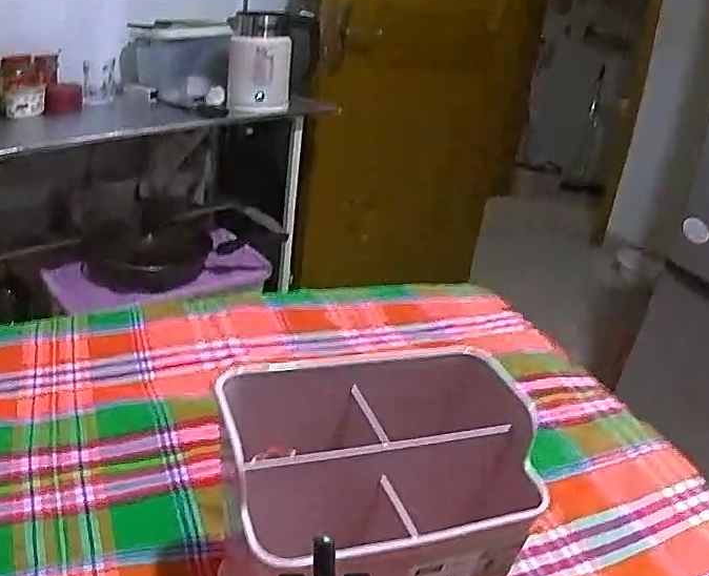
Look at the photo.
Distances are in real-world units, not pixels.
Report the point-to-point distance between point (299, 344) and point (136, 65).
~129.8 centimeters.

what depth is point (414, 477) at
~30.6 centimeters.

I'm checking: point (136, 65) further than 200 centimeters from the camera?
No.

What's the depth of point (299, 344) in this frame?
~59.9 centimeters.

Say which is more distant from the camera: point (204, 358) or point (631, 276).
Point (631, 276).

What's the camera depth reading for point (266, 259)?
~170.8 centimeters.

